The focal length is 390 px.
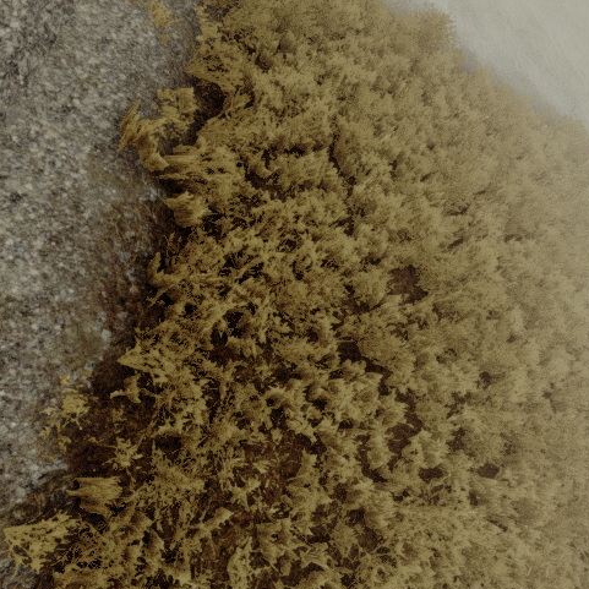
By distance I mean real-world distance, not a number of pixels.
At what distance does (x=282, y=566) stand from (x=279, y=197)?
4.02m

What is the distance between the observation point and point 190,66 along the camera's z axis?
4.51m

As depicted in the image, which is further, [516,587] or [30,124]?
[516,587]

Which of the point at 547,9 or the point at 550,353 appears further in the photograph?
the point at 547,9

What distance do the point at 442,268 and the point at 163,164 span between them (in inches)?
149

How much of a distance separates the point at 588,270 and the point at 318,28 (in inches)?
283

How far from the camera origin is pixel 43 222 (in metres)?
3.17

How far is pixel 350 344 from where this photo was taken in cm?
486

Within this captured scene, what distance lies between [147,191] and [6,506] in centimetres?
270

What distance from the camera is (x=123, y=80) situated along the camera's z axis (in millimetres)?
3957

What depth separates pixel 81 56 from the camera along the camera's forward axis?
150 inches

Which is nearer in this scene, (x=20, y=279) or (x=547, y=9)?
(x=20, y=279)

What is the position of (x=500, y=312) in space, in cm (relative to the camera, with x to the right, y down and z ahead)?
(337, 30, 626)

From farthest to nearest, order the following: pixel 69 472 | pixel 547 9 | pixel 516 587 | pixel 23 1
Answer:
pixel 547 9 → pixel 516 587 → pixel 23 1 → pixel 69 472

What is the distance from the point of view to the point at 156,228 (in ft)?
13.0

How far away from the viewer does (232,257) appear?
4.29 metres

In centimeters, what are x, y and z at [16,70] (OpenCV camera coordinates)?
(-234, -190, 341)

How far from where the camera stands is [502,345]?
558cm

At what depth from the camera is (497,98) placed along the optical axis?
28.4 feet

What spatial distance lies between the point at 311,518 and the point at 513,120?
365 inches

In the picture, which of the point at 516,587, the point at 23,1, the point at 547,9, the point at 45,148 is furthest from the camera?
the point at 547,9

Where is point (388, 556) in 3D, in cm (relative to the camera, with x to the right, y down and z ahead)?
(102, 280, 416)

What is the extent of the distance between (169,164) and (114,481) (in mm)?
2950
